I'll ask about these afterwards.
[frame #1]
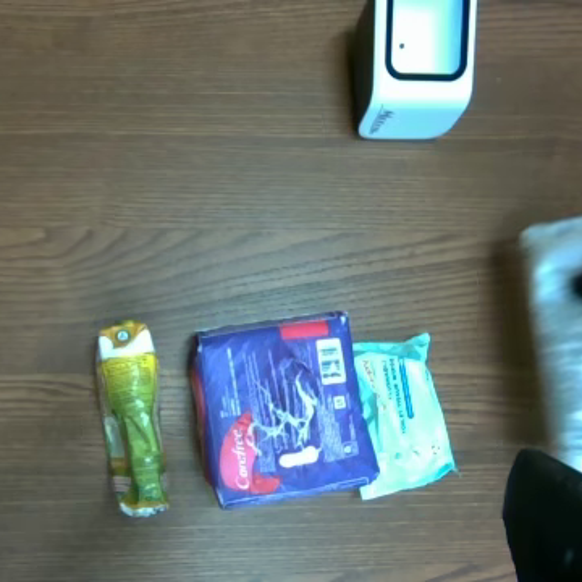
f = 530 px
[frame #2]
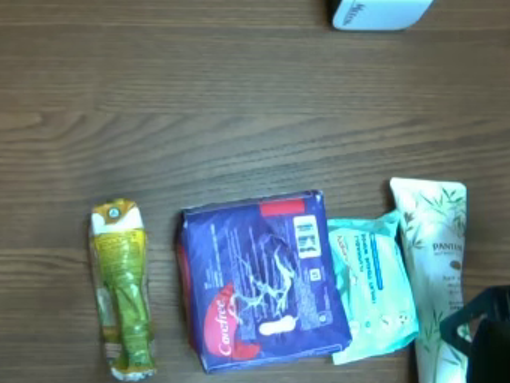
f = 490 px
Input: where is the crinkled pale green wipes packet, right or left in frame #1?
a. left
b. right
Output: b.
